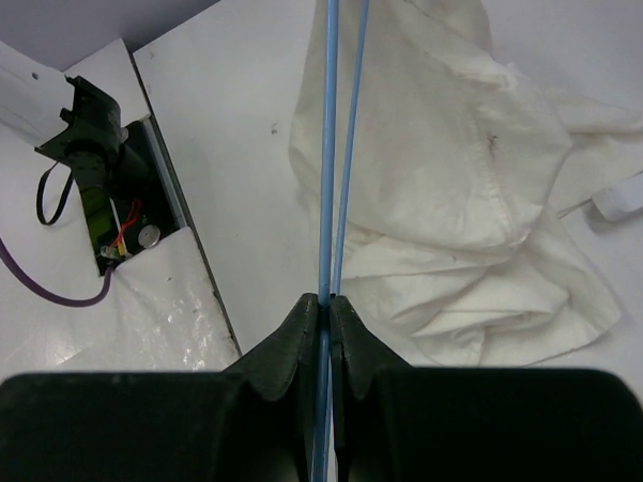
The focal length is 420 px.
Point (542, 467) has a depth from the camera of 1.1 inches.
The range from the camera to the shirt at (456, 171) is 13.2 inches.
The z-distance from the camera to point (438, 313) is 14.4 inches.
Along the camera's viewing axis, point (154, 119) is 23.3 inches out.
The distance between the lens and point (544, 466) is 1.1 inches.
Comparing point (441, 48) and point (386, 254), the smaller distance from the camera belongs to point (441, 48).
